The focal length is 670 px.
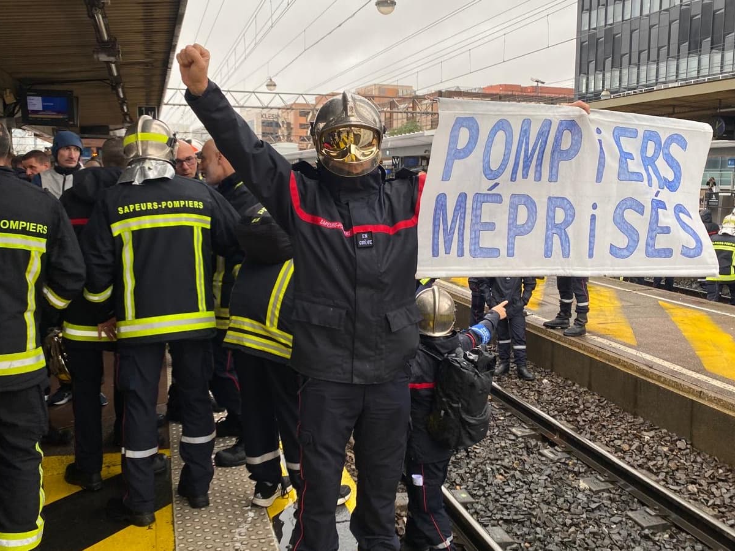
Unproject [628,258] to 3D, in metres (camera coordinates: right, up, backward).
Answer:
(1.52, 0.10, -3.89)

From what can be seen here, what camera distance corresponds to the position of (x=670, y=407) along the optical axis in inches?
268

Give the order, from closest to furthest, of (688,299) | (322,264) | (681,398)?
(322,264)
(681,398)
(688,299)

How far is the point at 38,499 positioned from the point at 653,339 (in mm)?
7901

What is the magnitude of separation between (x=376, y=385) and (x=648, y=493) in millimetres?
3630

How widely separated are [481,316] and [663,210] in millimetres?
6306

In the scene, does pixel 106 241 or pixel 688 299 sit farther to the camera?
pixel 688 299

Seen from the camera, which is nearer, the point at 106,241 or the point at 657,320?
the point at 106,241

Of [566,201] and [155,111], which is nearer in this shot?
[566,201]

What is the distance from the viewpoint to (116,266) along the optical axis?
12.3 feet

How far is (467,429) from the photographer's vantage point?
3.57m

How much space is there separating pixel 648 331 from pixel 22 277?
8465 millimetres

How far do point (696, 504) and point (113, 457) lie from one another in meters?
4.54

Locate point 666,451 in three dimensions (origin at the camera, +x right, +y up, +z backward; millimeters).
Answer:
(2840, -1676, -6347)

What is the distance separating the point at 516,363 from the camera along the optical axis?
882 centimetres

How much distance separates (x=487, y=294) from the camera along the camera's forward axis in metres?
8.65

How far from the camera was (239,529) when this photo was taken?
12.4 ft

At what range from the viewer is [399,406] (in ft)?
9.81

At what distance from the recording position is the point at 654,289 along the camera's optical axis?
1346 centimetres

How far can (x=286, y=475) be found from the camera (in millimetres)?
4510

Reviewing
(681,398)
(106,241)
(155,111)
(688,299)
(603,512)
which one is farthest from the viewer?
(155,111)

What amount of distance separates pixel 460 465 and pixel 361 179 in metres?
3.89

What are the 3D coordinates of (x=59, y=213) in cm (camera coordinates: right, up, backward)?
(-156, 31, -337)
